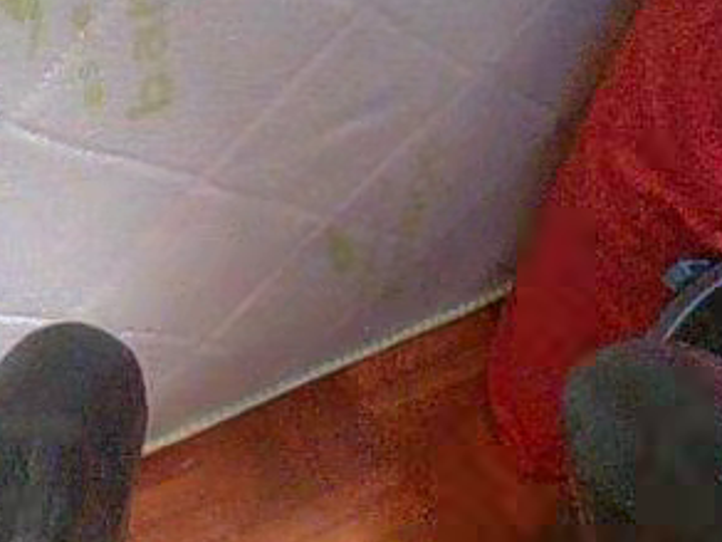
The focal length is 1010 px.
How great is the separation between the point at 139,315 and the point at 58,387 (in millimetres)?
443

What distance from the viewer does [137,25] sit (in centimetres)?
34.6

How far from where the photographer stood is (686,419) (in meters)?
0.084

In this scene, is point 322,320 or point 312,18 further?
point 322,320

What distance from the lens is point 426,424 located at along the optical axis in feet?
2.248

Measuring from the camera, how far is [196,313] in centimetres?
54.4

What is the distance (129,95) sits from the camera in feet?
1.226

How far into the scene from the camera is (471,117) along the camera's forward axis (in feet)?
1.637

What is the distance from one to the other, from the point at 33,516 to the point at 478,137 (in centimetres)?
46.6

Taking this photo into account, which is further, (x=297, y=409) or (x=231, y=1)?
(x=297, y=409)

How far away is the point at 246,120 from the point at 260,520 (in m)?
0.315

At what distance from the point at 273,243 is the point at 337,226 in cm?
3.7

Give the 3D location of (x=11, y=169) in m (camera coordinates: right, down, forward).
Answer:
(-0.134, -0.039, 0.377)

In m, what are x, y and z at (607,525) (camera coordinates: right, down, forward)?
(0.023, 0.024, 0.094)

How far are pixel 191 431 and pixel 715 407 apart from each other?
1.974 feet

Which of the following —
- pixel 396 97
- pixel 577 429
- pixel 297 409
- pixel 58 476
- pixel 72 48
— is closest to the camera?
pixel 58 476

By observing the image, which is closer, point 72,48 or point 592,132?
point 72,48

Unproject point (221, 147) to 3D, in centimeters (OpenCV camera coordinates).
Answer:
(-6.0, -5.2, 42.5)

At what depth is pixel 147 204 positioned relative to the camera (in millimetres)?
435

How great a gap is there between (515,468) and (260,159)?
33.8cm

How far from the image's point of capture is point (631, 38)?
0.472 m

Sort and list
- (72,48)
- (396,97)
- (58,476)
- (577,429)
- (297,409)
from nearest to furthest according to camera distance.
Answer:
(58,476), (577,429), (72,48), (396,97), (297,409)

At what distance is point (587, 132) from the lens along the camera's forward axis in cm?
51.6
